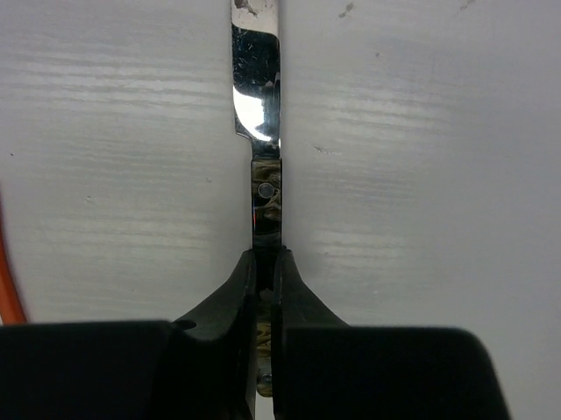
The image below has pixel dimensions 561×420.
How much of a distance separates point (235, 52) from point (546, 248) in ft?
0.54

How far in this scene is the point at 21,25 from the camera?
0.387 feet

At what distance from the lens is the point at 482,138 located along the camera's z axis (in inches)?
5.63

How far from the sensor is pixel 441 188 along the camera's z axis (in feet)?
0.49

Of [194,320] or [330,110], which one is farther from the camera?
[330,110]

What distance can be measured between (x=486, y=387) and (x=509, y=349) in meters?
0.19

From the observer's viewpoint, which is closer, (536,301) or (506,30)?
(506,30)

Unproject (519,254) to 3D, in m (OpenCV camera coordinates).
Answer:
(0.112, 0.020, 0.163)

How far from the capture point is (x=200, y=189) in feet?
0.46

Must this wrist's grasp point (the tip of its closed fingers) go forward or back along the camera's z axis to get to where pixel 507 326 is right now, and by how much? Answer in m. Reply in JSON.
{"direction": "forward", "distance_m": 0.027}

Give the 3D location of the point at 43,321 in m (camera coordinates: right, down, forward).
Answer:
(-0.109, 0.050, 0.156)

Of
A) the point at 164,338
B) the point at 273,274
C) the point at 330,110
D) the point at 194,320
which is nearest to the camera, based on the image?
the point at 164,338

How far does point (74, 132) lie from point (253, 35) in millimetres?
76

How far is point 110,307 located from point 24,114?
0.09 metres

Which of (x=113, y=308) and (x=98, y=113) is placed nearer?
(x=98, y=113)

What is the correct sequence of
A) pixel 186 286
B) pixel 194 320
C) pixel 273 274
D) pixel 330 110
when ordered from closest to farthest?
pixel 194 320 → pixel 273 274 → pixel 330 110 → pixel 186 286

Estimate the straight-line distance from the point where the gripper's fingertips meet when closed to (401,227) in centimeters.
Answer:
5.9

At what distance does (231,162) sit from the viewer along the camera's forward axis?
0.455ft

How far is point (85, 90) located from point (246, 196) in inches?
2.81

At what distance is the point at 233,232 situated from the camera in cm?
14.9

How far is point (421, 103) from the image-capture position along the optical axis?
0.448 feet

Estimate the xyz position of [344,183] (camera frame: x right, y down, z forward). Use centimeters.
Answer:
(2.6, -1.2, 14.5)

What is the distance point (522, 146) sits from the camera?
145mm

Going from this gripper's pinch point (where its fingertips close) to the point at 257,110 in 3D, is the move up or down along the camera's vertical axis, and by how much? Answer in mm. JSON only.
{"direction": "up", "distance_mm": 57}

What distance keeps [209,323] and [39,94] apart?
0.11m

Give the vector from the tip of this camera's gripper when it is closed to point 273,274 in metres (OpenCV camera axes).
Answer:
(0.002, 0.001, -0.036)

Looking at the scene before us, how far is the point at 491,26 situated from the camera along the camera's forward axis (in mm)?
129
